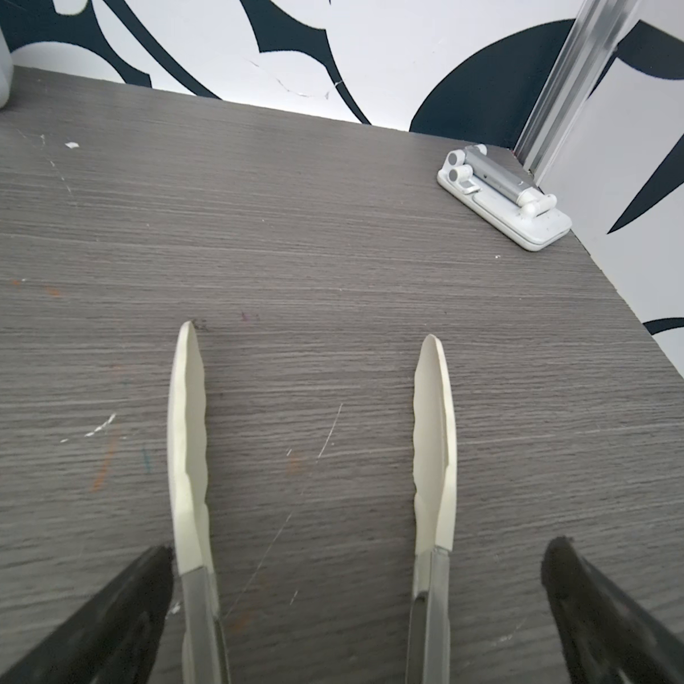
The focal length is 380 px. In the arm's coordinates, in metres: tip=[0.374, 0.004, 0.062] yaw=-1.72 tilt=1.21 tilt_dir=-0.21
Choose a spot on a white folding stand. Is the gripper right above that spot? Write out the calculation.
White folding stand: pixel (502, 201)
Spot straight below the gripper: (331, 609)
Gap right in the picture: about 0.128 m
Gap up in the picture: about 0.268 m
Picture right, in the arm's axes = (cos(yaw), sin(yaw)) = (cos(-1.72), sin(-1.72)) = (-0.149, -0.989)
Picture up, in the arm's axes = (-sin(yaw), cos(yaw)) = (0.989, -0.149)
Move = gap right * picture right + gap up * picture up = 0.128 * (-0.149, -0.989) + 0.268 * (0.989, -0.149) = (0.246, -0.167) m
Goal = tip + move = (0.374, 0.004) + (0.246, -0.167) = (0.620, -0.163) m
Length of the move = sqrt(0.246^2 + (-0.167)^2) = 0.297 m
Lined up (within 0.02 m)? 0.297 >= 0.02, so no
